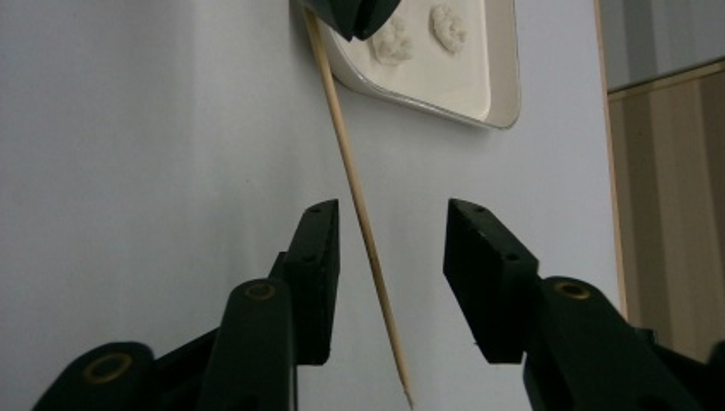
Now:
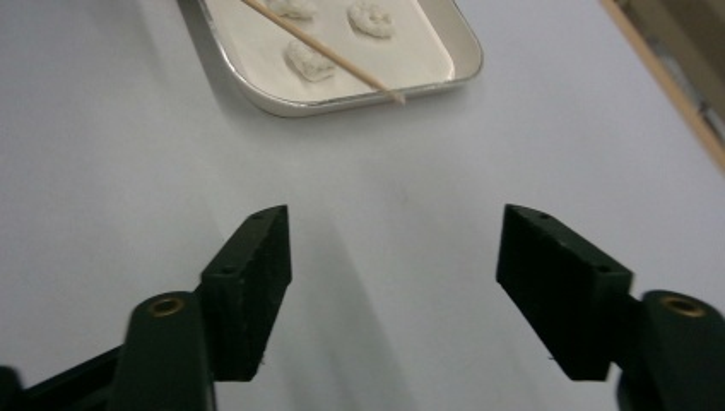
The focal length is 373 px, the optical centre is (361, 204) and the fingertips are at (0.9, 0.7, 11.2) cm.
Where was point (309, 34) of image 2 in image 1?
[394, 14]
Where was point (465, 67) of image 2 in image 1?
[499, 116]
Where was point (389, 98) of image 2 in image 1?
[435, 113]
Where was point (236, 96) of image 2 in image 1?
[306, 35]
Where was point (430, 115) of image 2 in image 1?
[455, 142]
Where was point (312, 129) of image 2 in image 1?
[362, 108]
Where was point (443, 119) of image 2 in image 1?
[464, 151]
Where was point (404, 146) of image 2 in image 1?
[426, 161]
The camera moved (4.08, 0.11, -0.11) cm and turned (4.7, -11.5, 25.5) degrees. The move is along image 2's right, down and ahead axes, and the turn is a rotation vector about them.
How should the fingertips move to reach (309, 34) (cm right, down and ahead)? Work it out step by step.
Match in image 1: (394, 14)
Lens distortion: small
With the camera's turn undone = (394, 14) rotated by (-4.7, 11.5, -25.5) degrees = (388, 36)
Parallax in x = 388 − 309 = 79 px
Pixels from centre = 388 − 361 = 27 px
Depth = (focal length × move right − pixels from centre × move ahead) ÷ parallax = (373 × 4.08 − 27 × (-0.11)) ÷ 79 = (1521.84 − (-2.97)) ÷ 79 = 1524.81 ÷ 79 = 19.3 cm
Right of the camera = (x − centre x) × depth ÷ focal length = (309 − 361) × 19.3 ÷ 373 = -2.7 cm
Down from the camera = (y − centre y) × depth ÷ focal length = (34 − 204) × 19.3 ÷ 373 = -8.8 cm
From the fingertips = (right, down, depth) − fingertips = (-2.7, -8.8, 19.3) − (0.9, 0.7, 11.2) = (-3.6, -9.5, 8.1) cm
Would the fingertips close on that exact spot? no
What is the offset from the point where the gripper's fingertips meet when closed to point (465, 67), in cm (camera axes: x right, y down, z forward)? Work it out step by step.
Match in image 1: (499, 116)
Lens distortion: small
With the camera's turn undone = (499, 116) rotated by (-4.7, 11.5, -25.5) degrees = (535, 70)
Parallax in x = 535 − 465 = 70 px
Pixels from centre = 535 − 361 = 174 px
Depth = (focal length × move right − pixels from centre × move ahead) ÷ parallax = (373 × 4.08 − 174 × (-0.11)) ÷ 70 = (1521.84 − (-19.14)) ÷ 70 = 1540.98 ÷ 70 = 22.0 cm
Right of the camera = (x − centre x) × depth ÷ focal length = (465 − 361) × 22.0 ÷ 373 = 6.1 cm
Down from the camera = (y − centre y) × depth ÷ focal length = (67 − 204) × 22.0 ÷ 373 = -8.1 cm
From the fingertips = (right, down, depth) − fingertips = (6.1, -8.1, 22.0) − (0.9, 0.7, 11.2) = (5.2, -8.8, 10.8) cm
Would the fingertips close on that exact spot? no
